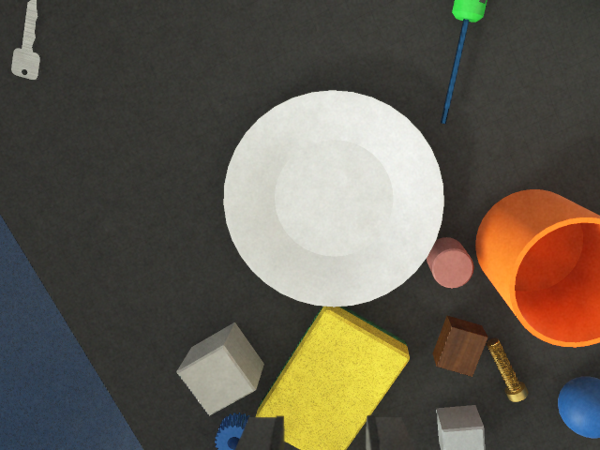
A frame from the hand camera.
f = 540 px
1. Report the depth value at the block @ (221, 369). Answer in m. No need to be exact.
roughly 0.38m
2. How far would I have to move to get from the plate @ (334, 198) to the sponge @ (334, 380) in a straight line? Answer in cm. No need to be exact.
roughly 13cm
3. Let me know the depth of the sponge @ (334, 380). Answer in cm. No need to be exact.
roughly 39cm
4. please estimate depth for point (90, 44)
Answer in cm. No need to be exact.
roughly 38cm
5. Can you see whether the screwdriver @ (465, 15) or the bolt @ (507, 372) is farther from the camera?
the bolt
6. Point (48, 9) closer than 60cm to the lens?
yes
